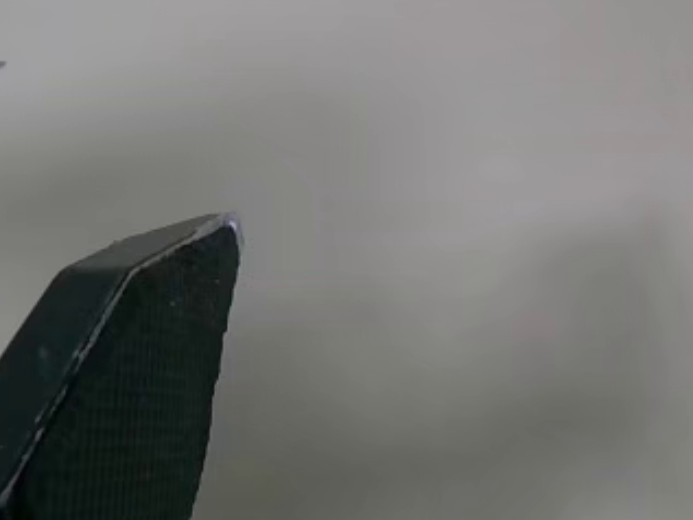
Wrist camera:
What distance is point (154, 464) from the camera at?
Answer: 3.1in
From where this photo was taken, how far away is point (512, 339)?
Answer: 5.5in
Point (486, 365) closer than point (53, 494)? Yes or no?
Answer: no
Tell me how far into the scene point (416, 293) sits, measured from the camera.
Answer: 5.7in
